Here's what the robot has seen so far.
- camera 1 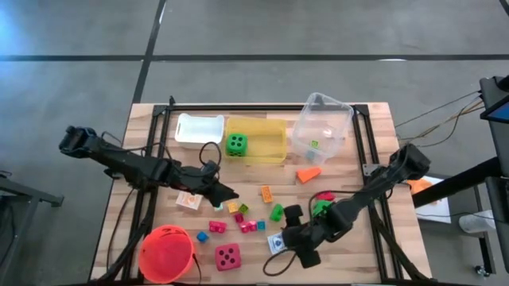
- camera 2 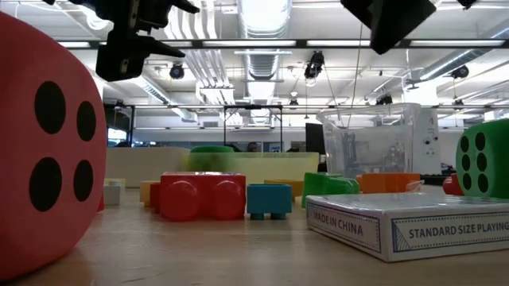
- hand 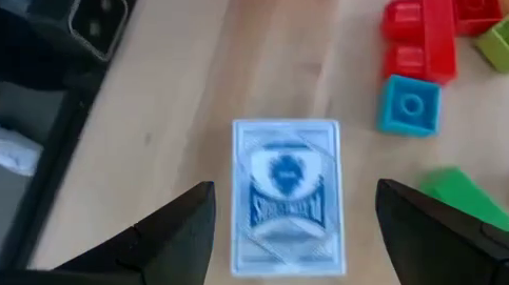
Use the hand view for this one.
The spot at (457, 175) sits 18.8 centimetres from the camera.
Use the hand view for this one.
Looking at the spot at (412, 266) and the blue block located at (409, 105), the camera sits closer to the spot at (412, 266).
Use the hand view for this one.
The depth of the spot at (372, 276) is 20.8 centimetres.
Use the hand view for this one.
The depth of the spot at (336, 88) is 23.2 centimetres.
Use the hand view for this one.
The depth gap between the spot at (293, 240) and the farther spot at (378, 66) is 3.9 centimetres.
